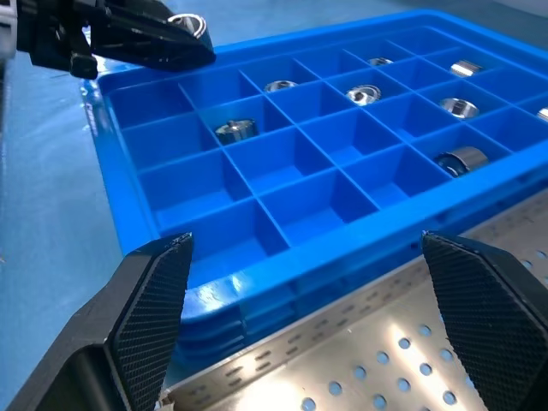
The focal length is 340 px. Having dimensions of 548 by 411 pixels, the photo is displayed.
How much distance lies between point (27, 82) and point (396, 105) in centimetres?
38.6

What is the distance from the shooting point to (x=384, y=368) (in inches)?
6.79

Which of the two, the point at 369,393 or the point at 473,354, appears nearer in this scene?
the point at 473,354

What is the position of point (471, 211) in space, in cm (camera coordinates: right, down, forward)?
(11.4, 0.4, 19.1)

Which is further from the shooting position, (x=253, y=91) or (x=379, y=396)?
(x=253, y=91)

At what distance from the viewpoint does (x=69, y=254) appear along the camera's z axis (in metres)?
0.209

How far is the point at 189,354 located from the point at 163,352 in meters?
0.079

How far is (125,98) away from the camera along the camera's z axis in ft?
0.886

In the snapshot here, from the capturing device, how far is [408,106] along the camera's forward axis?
28.6cm

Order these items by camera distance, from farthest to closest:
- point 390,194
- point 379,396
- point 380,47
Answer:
point 380,47 → point 390,194 → point 379,396

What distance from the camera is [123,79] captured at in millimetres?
261

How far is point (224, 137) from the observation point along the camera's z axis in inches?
9.84

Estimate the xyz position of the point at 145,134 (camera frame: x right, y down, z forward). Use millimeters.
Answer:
(-91, -50, 245)

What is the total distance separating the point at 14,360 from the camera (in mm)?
167

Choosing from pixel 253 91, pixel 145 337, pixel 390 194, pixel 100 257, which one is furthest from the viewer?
pixel 253 91

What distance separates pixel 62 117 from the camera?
32.2 cm

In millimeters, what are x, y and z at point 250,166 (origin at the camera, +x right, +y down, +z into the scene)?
(-14, -27, 243)

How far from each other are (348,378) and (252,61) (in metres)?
0.260

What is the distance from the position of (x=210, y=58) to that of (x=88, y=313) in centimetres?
22.8

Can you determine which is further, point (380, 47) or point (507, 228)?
point (380, 47)

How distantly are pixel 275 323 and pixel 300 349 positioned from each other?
0.024 m

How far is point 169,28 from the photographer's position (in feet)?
0.701

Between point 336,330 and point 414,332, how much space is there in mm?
45
